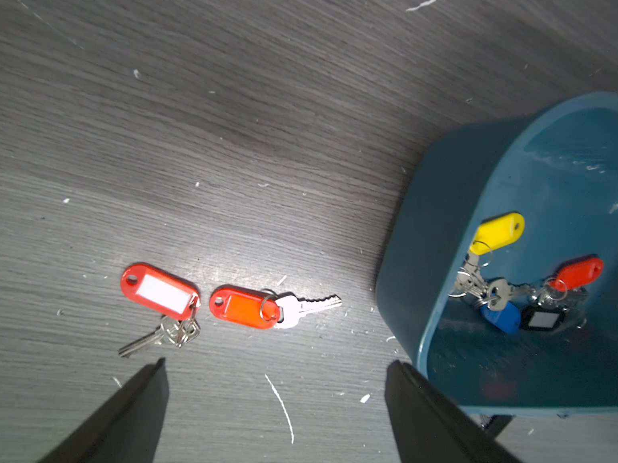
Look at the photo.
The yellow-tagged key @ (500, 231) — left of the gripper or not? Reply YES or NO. NO.
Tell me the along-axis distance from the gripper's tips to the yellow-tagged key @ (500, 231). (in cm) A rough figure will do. 11 cm.
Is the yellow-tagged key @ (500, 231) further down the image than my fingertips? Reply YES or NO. NO.
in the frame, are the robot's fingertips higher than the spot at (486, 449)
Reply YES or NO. YES.
